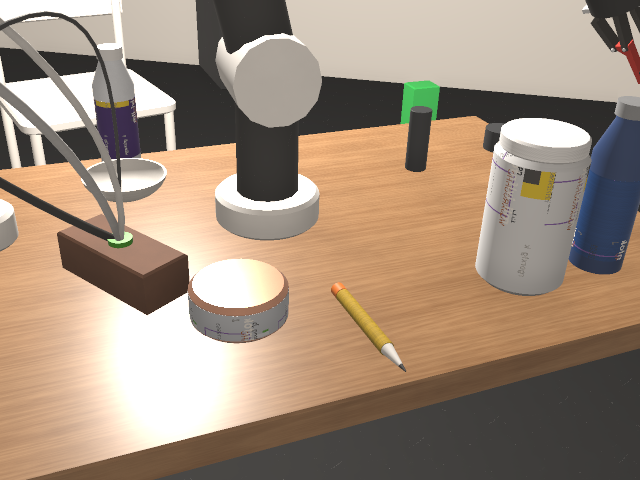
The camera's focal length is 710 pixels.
Physically, the jar @ (532, 205) is about 16.1 cm in length.
A gripper closing on the jar @ (532, 205) needs an opening of about 7.9 cm.
